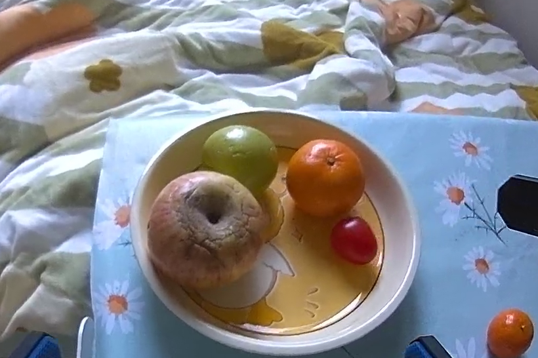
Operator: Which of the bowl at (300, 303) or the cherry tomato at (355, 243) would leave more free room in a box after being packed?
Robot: The cherry tomato
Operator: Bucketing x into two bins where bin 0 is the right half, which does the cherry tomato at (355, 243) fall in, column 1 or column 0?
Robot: Column 0
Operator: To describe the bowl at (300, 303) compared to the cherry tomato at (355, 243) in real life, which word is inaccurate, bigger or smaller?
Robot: Smaller
